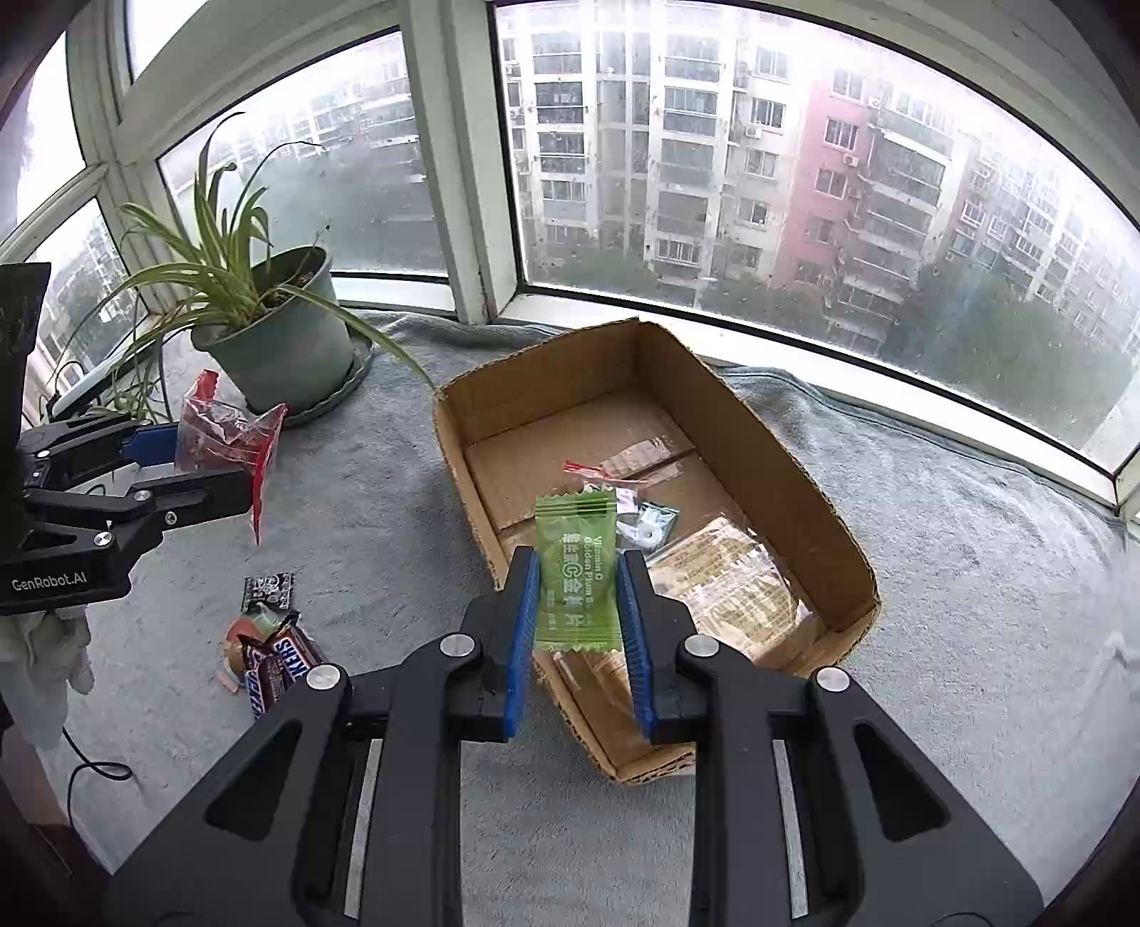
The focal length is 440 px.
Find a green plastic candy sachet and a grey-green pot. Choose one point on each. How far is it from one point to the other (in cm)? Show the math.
Green plastic candy sachet: at (576, 529), depth ≈ 12.2 cm
Grey-green pot: at (294, 355), depth ≈ 30.5 cm
Gap in the image plane ≈ 25.2 cm
Depth gap = 30.5 − 12.2 = 18.3 cm
Straight-line distance = √(gap in the image plane² + depth gap²) = √(25.2² + 18.3²) = 31.1 cm
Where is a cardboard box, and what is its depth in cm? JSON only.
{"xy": [619, 393], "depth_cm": 34.3}
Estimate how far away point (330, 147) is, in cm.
32.6
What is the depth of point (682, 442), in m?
0.310
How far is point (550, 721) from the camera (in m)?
0.206
